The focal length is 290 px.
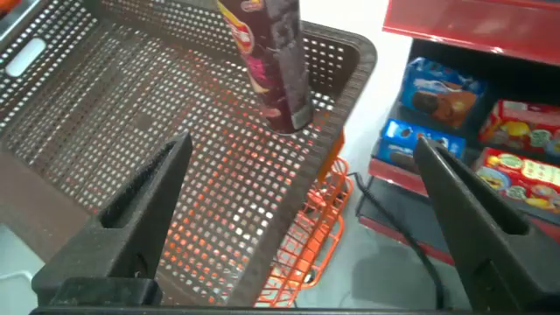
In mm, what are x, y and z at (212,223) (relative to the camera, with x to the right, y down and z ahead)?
(-79, 73, 335)

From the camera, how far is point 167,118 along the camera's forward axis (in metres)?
0.406

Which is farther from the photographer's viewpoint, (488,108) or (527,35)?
(488,108)

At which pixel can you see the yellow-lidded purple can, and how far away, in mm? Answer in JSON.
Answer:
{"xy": [280, 70], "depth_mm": 243}

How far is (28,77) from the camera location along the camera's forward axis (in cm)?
47.2

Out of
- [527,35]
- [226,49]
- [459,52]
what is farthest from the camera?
[459,52]

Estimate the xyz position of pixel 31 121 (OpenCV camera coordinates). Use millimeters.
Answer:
(-407, -66, 462)

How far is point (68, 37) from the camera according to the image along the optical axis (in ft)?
1.619

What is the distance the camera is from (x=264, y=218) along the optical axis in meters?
0.326

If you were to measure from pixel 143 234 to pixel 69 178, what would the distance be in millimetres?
413

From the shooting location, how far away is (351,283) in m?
1.010

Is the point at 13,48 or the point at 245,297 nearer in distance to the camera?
the point at 245,297

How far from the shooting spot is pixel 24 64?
0.467 metres

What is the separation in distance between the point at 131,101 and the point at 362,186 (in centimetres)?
80.6

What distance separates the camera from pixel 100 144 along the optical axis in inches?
16.39

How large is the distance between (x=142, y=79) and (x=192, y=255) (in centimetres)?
28.7

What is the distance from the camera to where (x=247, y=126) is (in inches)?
14.70

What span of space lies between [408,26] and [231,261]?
0.978 ft
